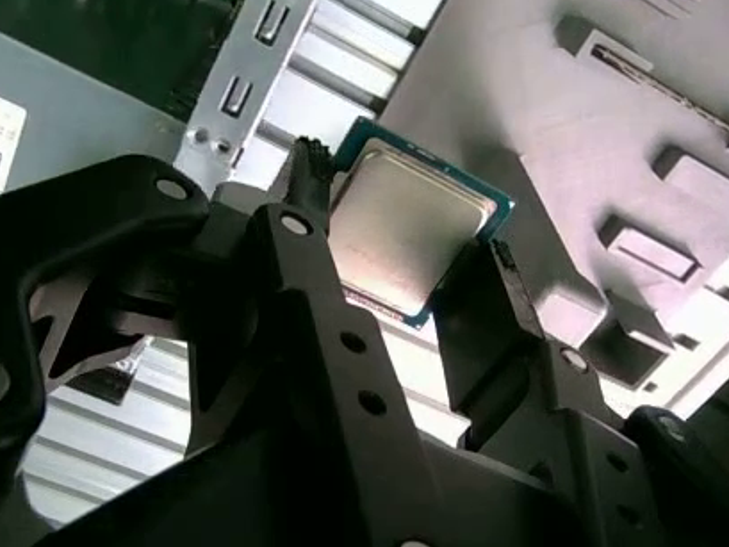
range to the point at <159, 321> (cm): 11
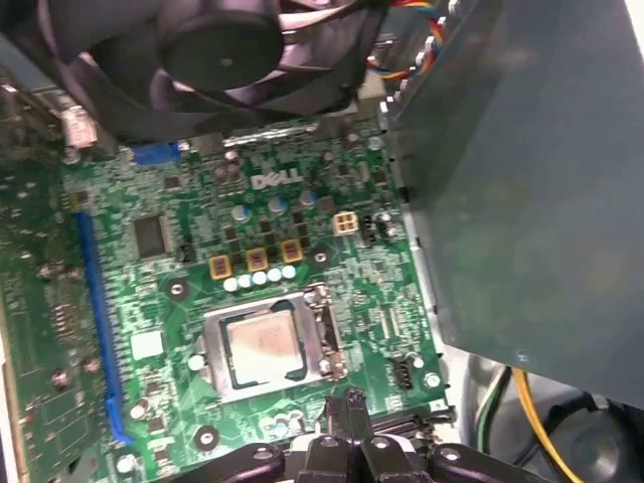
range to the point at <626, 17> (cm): 8
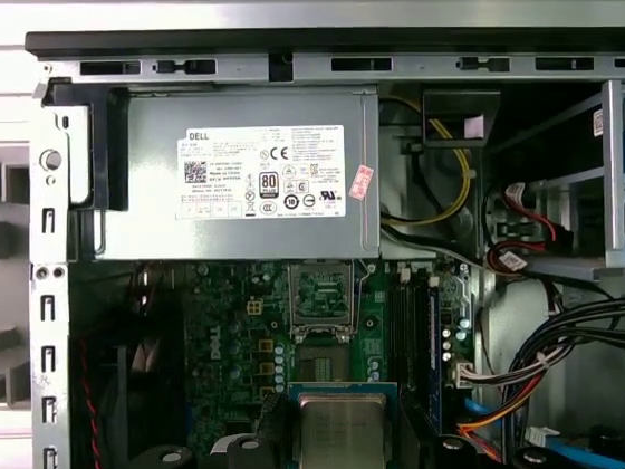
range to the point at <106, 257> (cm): 21
